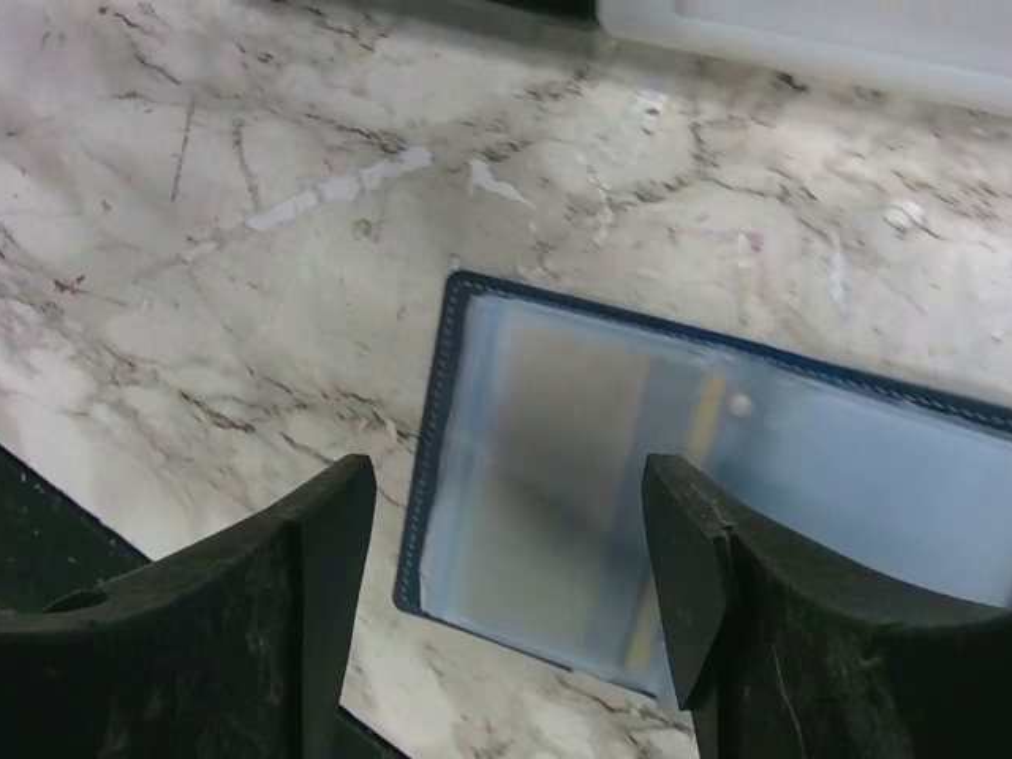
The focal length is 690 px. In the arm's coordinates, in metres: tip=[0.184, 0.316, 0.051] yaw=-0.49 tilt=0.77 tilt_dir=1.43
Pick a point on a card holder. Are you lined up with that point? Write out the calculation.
Card holder: pixel (947, 486)
Where the gripper would land, going straight down: (554, 434)
Offset right in the image ≈ 0.093 m
Offset up in the image ≈ -0.007 m
Image right, in the arm's axes = (cos(yaw), sin(yaw)) = (cos(-0.49), sin(-0.49)) = (0.882, -0.471)
Image up, in the arm's axes = (-sin(yaw), cos(yaw)) = (0.471, 0.882)
Move = offset right × image right + offset up × image up = 0.093 × (0.882, -0.471) + (-0.007) × (0.471, 0.882) = (0.079, -0.050) m
Goal = tip + move = (0.184, 0.316) + (0.079, -0.050) = (0.263, 0.266) m
Length of the move = √(0.079² + (-0.050)²) = 0.093 m
Lined up (within 0.02 m)? 0.093 ≥ 0.02, so no
